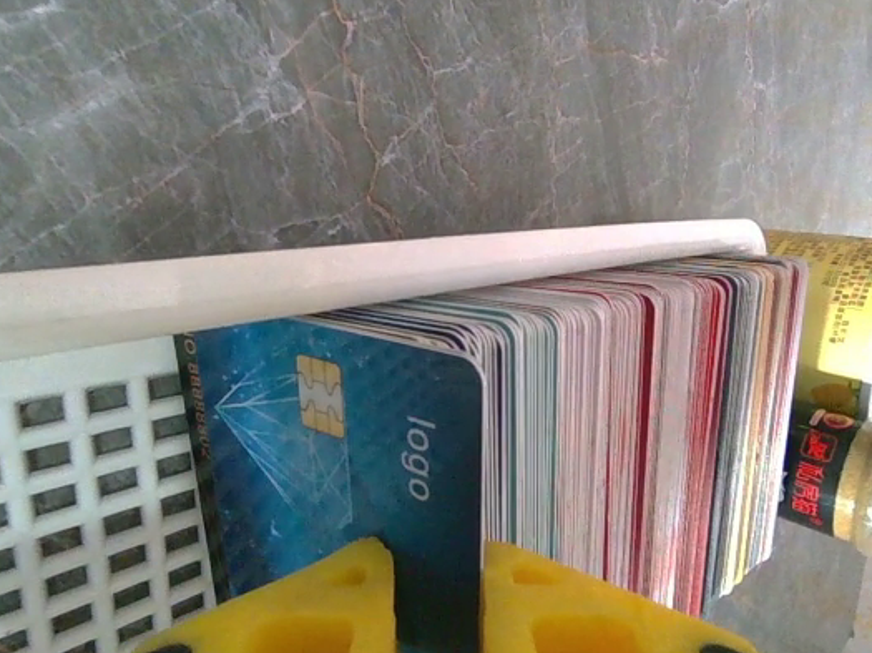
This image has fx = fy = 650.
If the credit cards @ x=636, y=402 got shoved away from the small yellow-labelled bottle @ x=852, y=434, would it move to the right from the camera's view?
No.
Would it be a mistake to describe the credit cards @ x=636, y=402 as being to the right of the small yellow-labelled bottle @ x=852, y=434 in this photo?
Yes.
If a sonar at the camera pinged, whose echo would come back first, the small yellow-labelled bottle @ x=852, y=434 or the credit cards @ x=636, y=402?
The credit cards.
